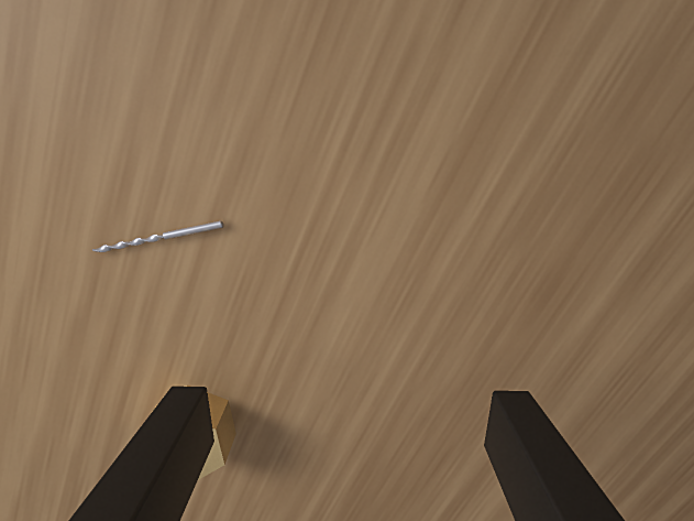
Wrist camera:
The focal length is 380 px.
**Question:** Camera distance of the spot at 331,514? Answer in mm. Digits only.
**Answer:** 226

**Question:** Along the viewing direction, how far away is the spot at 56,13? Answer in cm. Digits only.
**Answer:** 14.0

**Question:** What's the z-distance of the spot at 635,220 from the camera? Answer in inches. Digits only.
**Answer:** 6.5

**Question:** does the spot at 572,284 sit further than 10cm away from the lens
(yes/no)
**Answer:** yes

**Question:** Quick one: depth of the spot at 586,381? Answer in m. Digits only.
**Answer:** 0.192

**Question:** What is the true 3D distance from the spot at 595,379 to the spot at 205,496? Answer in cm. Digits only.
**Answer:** 22.4

